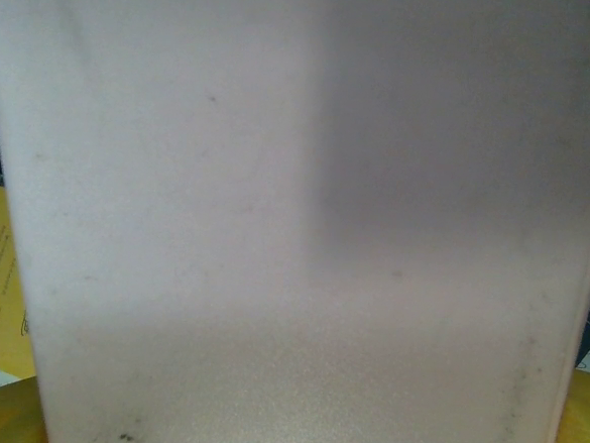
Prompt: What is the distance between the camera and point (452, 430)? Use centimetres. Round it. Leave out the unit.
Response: 6

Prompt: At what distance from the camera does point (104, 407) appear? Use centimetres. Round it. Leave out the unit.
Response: 6

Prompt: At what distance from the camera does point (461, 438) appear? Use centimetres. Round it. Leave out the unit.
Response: 6

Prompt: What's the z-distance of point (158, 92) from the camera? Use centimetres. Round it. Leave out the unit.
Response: 5

